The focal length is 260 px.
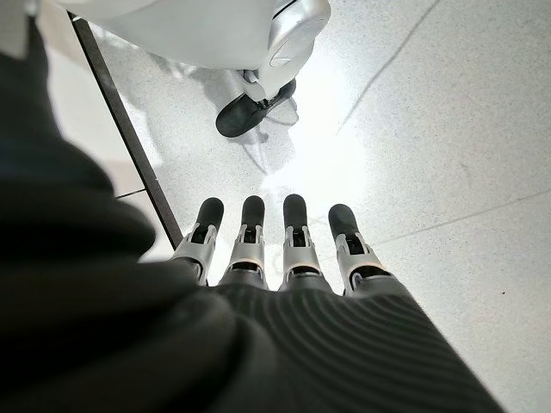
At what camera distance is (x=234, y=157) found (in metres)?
0.558

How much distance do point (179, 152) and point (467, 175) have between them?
0.602 m

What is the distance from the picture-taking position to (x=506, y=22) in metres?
0.468

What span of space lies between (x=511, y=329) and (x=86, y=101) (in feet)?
3.193

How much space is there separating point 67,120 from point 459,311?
0.834m

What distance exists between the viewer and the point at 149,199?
1.594ft

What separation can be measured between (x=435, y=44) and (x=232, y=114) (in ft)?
1.338

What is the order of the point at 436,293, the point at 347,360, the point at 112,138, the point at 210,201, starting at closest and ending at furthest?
the point at 347,360 → the point at 210,201 → the point at 112,138 → the point at 436,293

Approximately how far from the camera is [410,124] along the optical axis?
516 millimetres

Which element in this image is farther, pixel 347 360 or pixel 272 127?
pixel 272 127

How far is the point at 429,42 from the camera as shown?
486mm

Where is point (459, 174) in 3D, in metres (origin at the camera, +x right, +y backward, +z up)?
(0.416, -0.523, 0.068)

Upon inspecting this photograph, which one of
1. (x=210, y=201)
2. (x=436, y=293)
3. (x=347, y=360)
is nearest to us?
(x=347, y=360)

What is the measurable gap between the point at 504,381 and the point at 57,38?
1.145 metres

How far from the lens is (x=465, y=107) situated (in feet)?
1.643

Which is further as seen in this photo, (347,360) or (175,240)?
(175,240)

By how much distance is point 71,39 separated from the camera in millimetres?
437

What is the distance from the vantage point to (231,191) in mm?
574

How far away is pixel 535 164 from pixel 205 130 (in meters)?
0.677

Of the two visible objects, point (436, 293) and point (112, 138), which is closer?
point (112, 138)

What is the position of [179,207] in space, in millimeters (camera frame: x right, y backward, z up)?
(-169, -582, 0)

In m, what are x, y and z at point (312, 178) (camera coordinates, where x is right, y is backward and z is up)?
(0.126, -0.551, 0.063)

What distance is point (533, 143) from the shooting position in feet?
1.639
